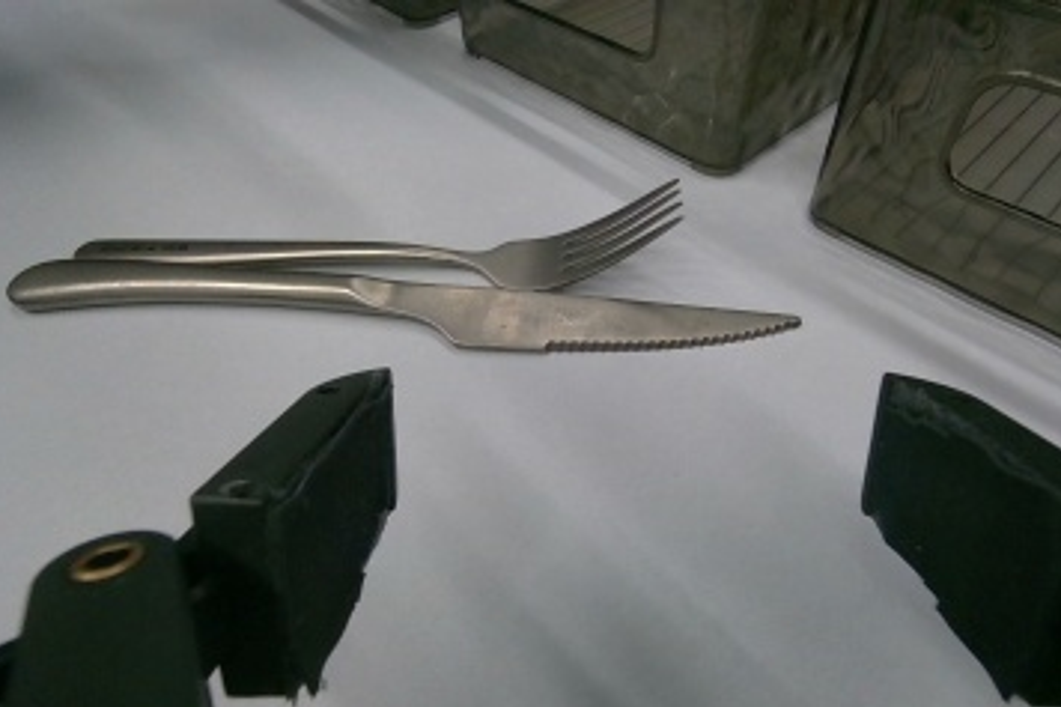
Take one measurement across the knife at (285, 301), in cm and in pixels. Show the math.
Actual span ≈ 21.5 cm
Edge pixels: (16, 279), (741, 339)
Span in the image = √((741 - 16)² + (339 - 279)²) = 727 px
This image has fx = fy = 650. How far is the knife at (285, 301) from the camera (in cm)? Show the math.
Depth = focal length × actual span / span in the image = 650 × 21.5 / 727 = 19.2 cm
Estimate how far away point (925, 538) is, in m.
0.085
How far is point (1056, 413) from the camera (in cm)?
15.8
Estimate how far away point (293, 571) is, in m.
0.064
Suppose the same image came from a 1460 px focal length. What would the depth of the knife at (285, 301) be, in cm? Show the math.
Depth = focal length × actual span / span in the image = 1460 × 21.5 / 727 = 43.2 cm
